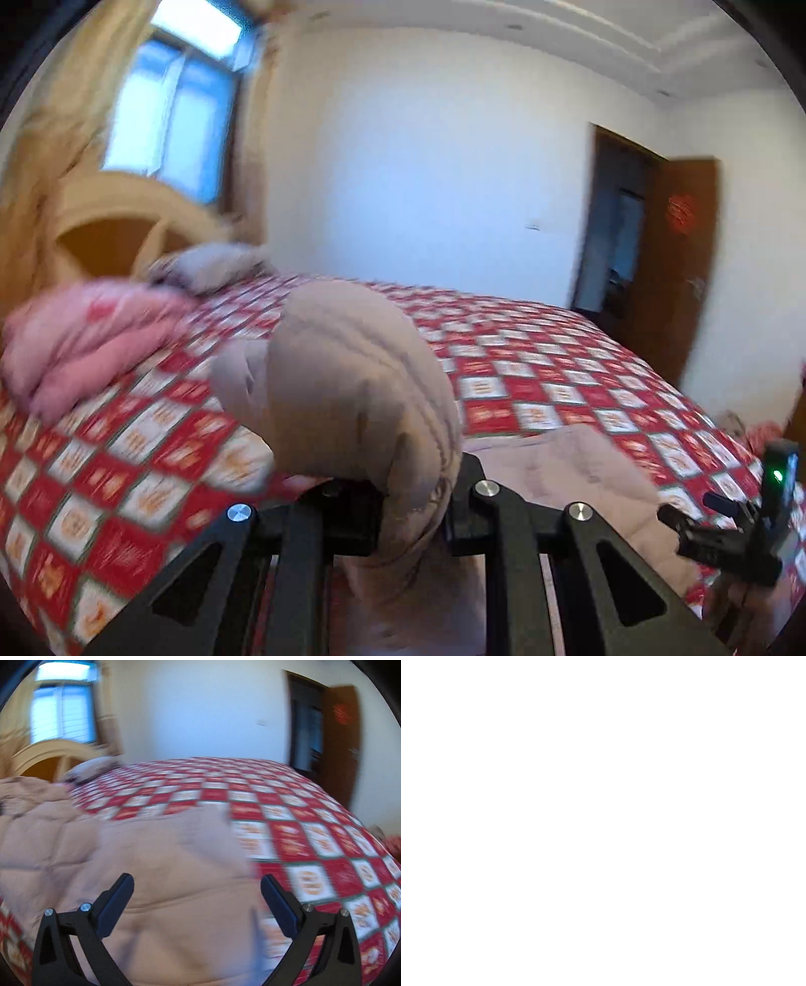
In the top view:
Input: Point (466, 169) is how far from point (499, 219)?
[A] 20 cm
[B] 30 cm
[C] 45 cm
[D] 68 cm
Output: C
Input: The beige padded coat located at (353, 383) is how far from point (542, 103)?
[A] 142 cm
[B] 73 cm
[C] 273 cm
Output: C
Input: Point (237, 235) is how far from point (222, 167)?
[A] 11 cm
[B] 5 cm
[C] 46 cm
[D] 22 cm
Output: C
